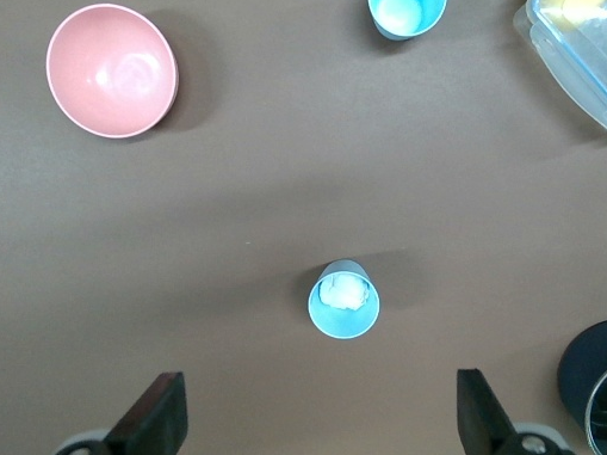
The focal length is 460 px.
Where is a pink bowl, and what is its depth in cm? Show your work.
Position in the image: (110, 62)
Edges: (67, 114), (155, 26)
Apparent span = sqrt((155 - 67)^2 + (114 - 26)^2) = 124 px
Actual span: about 13.7 cm
Depth = focal length * actual span / apparent span = 460 * 13.7 / 124 = 50.8 cm
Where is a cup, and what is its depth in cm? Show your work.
Position in the image: (344, 299)
Edges: (318, 328), (368, 277)
Apparent span = sqrt((368 - 318)^2 + (328 - 277)^2) = 71 px
Actual span: about 8.2 cm
Depth = focal length * actual span / apparent span = 460 * 8.2 / 71 = 53.1 cm
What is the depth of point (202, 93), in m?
0.54
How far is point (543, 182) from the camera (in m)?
0.56
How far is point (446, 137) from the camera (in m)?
0.55
